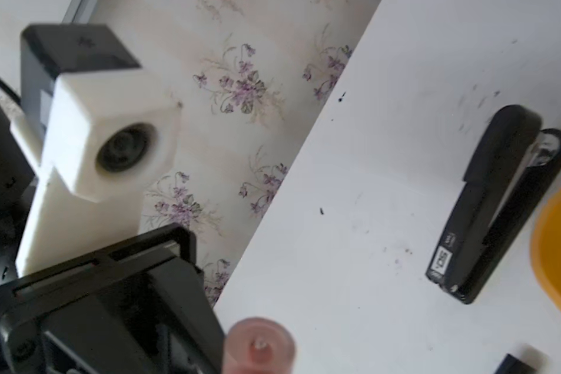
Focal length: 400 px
<question>Which half of the photo could you skip when looking for the black stapler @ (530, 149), right or left?</question>
<answer>left</answer>
<question>If a depth cutoff kept only the closer of the black stapler and the pink tube, would the black stapler be kept?</question>
<answer>no</answer>
<question>Cutting a taut straight cable from the camera to each object, which object, the pink tube or the black stapler, gets the shorter cable?</question>
<answer>the pink tube</answer>
<question>A sideways reach starts at the pink tube and ends at the black stapler. Which image direction is that, left or right?</question>
<answer>right</answer>
<question>Going from the top of the image toward the bottom, which do you get to later: the pink tube or the black stapler?</question>
<answer>the pink tube</answer>
